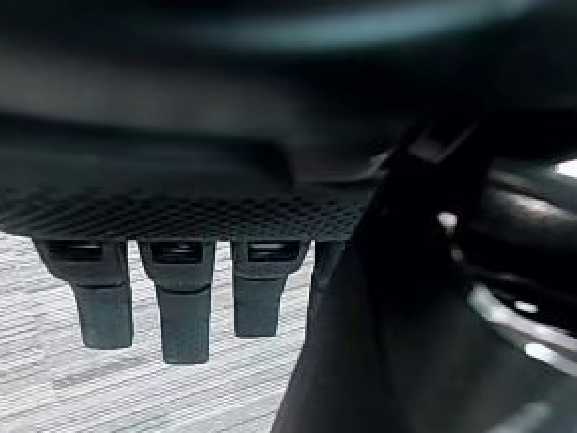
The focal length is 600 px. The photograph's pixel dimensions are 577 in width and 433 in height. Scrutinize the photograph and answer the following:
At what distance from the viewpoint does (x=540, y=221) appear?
61 mm

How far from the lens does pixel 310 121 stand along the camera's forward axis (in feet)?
0.198

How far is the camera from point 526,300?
64 mm

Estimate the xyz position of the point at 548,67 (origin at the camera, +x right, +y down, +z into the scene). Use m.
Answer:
(0.023, -0.013, 0.058)

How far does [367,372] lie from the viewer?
62 millimetres

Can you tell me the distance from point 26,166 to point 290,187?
2.9 centimetres

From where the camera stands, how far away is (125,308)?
14.3cm

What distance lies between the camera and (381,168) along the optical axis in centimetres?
7.0

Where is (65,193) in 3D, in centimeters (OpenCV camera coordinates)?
(-2.6, -0.3, 7.0)

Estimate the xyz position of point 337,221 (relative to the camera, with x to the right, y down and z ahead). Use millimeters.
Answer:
(7, 1, 84)

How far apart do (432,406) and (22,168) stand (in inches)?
1.89

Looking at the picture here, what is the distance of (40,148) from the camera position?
6.0 centimetres

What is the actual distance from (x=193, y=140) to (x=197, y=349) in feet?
0.475

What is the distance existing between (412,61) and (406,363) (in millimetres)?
28

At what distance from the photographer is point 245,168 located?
0.066m

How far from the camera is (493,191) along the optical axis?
0.060m

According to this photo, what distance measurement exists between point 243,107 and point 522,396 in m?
0.037
